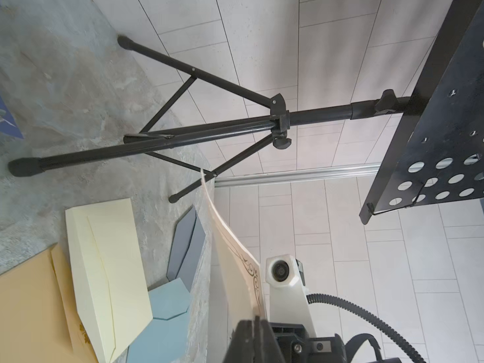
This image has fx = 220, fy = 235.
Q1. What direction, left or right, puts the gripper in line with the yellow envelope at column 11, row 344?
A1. Left.

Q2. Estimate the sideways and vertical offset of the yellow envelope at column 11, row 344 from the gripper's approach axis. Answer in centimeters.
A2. 24.1 cm left / 12.9 cm down.

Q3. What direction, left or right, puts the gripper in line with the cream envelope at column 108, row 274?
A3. Left.

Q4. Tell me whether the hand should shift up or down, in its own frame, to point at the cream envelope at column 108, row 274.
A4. Down.

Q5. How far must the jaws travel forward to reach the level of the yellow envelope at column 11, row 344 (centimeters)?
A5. 7.3 cm.

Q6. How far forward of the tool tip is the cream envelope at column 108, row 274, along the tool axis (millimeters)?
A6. 193 mm.

